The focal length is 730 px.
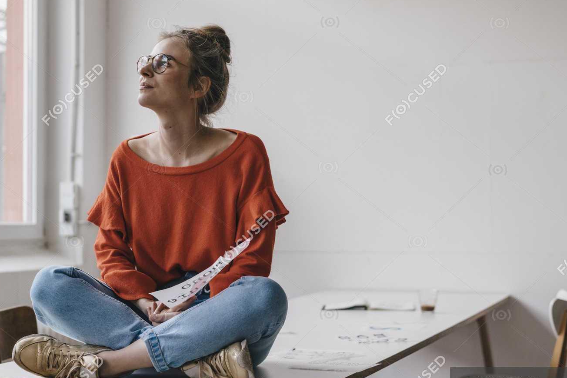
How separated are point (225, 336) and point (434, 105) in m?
2.18

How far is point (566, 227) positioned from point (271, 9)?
1.72 m

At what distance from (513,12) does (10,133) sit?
8.03ft

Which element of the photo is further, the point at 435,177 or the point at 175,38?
the point at 435,177

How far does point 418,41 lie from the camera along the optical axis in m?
3.37

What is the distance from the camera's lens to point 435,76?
3335 mm

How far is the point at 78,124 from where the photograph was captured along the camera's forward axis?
380 cm

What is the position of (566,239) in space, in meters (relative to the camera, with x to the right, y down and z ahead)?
(1.20, 0.21, 3.12)

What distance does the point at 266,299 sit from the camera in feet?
4.70

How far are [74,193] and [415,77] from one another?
5.89ft

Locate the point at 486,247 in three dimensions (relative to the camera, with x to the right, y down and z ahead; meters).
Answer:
(0.89, 0.26, 3.23)

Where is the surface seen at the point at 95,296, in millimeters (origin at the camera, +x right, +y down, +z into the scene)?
(-391, 223, 1535)

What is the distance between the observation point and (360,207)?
342 centimetres

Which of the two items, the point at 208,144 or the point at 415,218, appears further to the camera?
the point at 415,218

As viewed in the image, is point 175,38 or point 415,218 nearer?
point 175,38

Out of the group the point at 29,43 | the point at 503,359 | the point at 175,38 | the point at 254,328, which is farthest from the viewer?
the point at 29,43

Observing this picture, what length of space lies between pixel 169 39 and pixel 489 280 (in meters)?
2.04

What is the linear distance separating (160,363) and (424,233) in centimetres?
207

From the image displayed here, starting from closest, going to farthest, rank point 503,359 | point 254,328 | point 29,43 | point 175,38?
point 254,328, point 175,38, point 503,359, point 29,43

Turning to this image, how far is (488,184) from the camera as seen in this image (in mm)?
3238

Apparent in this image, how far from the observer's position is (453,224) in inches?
129

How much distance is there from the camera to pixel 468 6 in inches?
130

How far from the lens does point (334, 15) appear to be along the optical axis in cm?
350
